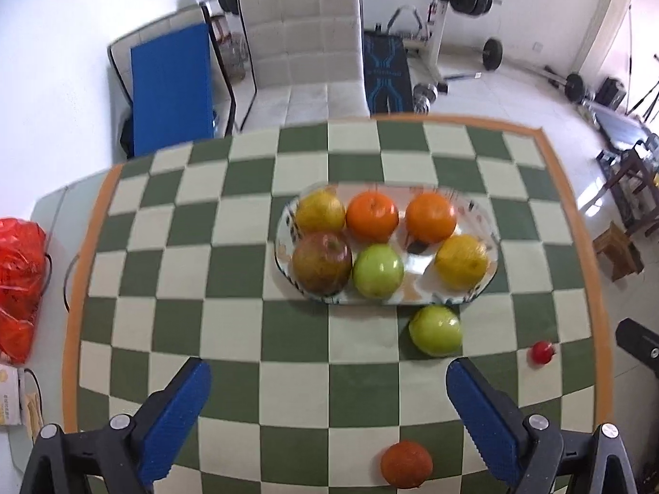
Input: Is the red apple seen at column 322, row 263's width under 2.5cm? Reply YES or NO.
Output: NO
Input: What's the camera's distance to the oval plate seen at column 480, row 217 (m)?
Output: ~0.341m
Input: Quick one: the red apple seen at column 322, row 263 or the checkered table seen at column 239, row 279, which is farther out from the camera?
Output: the checkered table
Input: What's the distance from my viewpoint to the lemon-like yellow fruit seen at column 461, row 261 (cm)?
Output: ~28.3cm
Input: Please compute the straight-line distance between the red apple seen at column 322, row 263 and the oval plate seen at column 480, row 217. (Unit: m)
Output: ~0.221m
